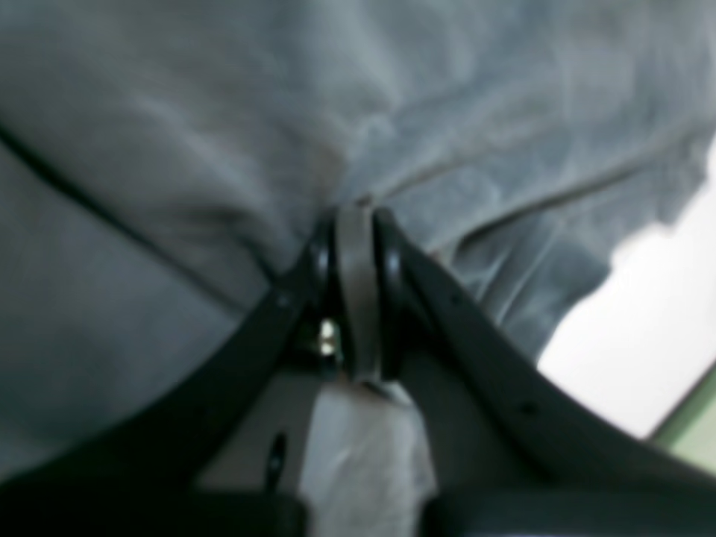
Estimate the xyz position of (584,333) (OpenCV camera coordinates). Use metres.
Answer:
(0.102, 0.029, 0.181)

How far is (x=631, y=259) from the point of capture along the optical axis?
176mm

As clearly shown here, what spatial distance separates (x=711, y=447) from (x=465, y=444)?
0.379 meters

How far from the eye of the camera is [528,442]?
51mm

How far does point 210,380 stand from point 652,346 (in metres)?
0.240

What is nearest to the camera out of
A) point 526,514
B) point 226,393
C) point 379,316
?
point 526,514

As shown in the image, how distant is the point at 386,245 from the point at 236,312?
55 mm

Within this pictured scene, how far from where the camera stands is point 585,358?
192mm

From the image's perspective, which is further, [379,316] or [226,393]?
[379,316]

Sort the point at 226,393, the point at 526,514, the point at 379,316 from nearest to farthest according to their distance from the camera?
the point at 526,514 → the point at 226,393 → the point at 379,316

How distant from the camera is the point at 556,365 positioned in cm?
18.4

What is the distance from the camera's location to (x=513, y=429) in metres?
0.053

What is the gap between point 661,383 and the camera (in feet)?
0.787

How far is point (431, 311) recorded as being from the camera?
0.252 ft

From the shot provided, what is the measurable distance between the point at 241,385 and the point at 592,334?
0.177 meters

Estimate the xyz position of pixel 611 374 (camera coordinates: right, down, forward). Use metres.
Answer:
(0.132, 0.055, 0.209)

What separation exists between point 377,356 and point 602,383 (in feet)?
0.552

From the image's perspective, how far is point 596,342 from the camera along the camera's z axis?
0.190m

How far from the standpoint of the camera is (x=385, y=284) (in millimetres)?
91

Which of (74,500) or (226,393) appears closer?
(74,500)

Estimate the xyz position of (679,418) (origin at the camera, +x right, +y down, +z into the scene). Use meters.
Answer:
(0.220, 0.103, 0.271)

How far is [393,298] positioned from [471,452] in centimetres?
3.5
